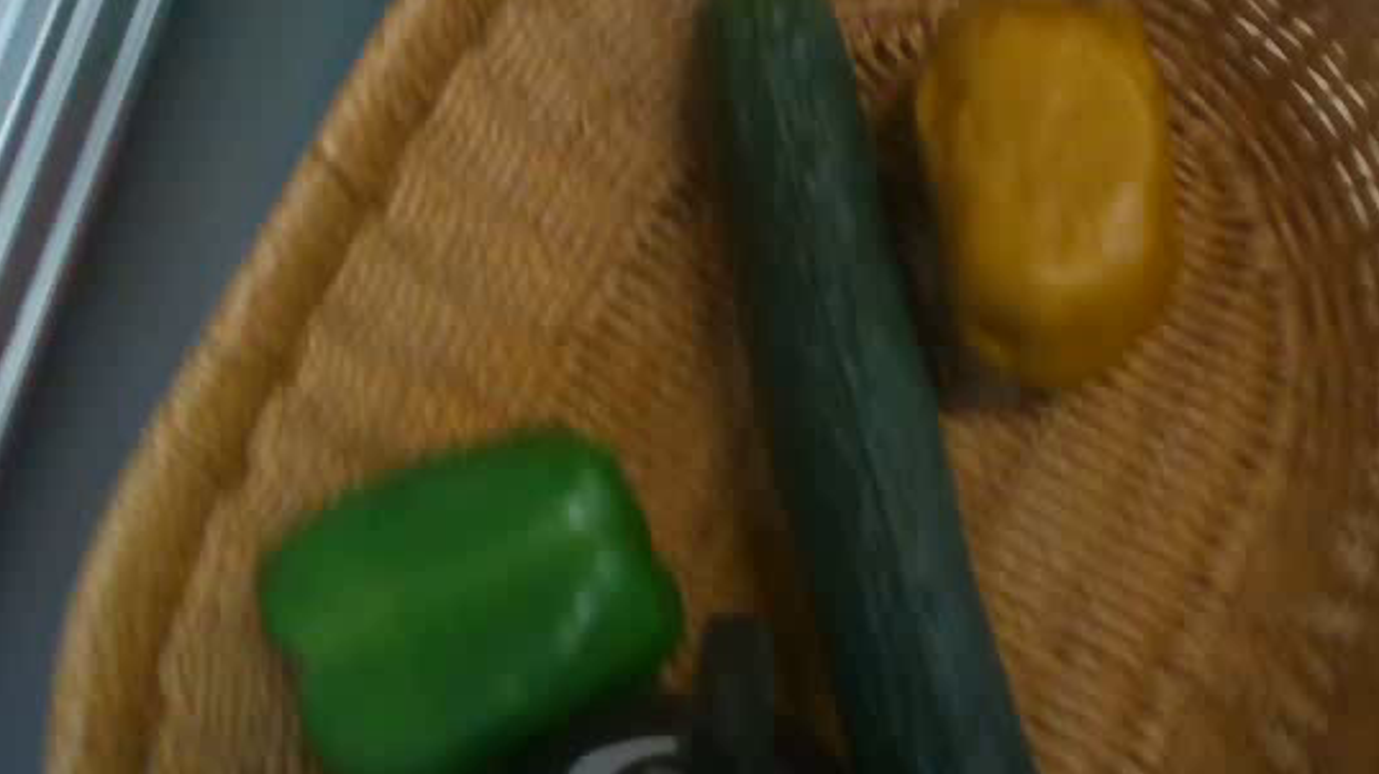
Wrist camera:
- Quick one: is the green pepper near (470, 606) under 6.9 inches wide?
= Yes.
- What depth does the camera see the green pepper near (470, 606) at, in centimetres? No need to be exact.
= 31
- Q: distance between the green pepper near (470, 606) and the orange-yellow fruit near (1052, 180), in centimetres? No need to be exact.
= 15
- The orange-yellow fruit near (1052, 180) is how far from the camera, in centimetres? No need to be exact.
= 33
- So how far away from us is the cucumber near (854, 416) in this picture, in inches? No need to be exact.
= 13
